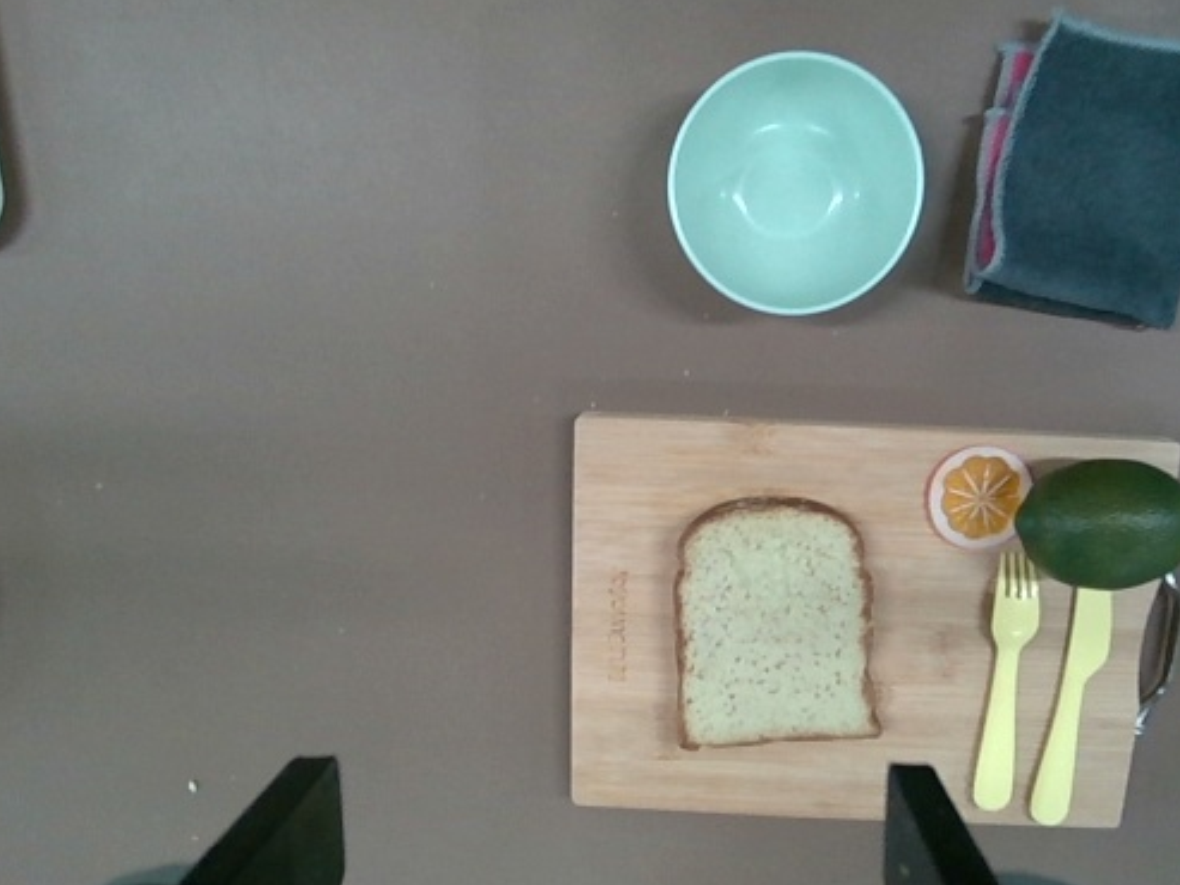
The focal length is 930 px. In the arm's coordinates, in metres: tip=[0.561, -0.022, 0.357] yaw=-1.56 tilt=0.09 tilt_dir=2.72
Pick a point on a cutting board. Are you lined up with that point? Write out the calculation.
Cutting board: at (647, 470)
Spot straight below the gripper: (680, 433)
Offset right in the image ≈ -0.018 m
Offset up in the image ≈ -0.020 m
Image right, in the arm's axes = (cos(yaw), sin(yaw)) = (cos(-1.56), sin(-1.56)) = (0.011, -1.000)
Image up, in the arm's axes = (-sin(yaw), cos(yaw)) = (1.000, 0.011)
Move = offset right × image right + offset up × image up = -0.018 × (0.011, -1.000) + (-0.020) × (1.000, 0.011) = (-0.020, 0.018) m
New position = tip + move = (0.561, -0.022) + (-0.020, 0.018) = (0.541, -0.004) m
Distance to move = √((-0.020)² + 0.018²) = 0.027 m
Lined up (within 0.02 m)? 0.027 ≥ 0.02, so no
